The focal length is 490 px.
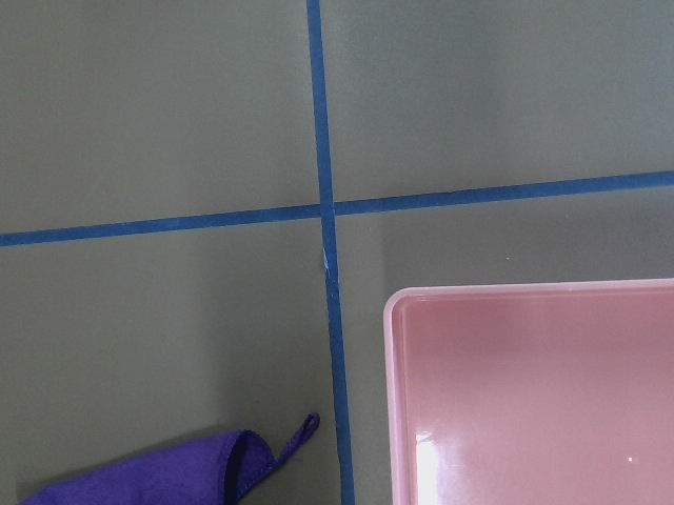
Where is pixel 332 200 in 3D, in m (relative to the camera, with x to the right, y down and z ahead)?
(-0.005, -0.038, 0.365)

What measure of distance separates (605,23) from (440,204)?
17.4 centimetres

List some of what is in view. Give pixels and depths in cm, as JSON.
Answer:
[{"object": "pink bin", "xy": [527, 289], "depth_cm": 24.3}]

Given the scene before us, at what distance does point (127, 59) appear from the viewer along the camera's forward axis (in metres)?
0.389

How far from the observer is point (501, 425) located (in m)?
0.339

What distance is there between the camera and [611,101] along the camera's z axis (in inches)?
13.56

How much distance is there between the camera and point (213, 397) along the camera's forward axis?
0.371 metres

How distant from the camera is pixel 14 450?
0.387 metres

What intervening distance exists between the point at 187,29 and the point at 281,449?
13.10 inches

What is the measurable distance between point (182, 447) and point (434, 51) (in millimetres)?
349

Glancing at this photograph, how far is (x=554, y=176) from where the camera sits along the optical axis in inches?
13.66

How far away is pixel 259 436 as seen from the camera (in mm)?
362

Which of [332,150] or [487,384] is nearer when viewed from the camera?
[487,384]

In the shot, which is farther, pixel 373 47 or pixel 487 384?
pixel 373 47

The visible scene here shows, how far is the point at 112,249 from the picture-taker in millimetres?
384

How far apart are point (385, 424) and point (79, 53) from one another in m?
0.379

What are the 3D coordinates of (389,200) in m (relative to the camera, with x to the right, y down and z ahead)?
(0.038, -0.037, 0.360)
